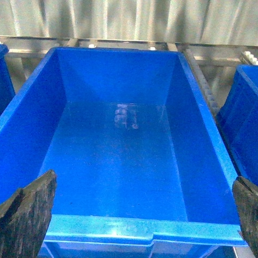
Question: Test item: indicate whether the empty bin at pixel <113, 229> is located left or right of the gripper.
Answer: Left.

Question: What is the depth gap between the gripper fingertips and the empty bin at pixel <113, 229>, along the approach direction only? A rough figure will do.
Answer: 5 centimetres.

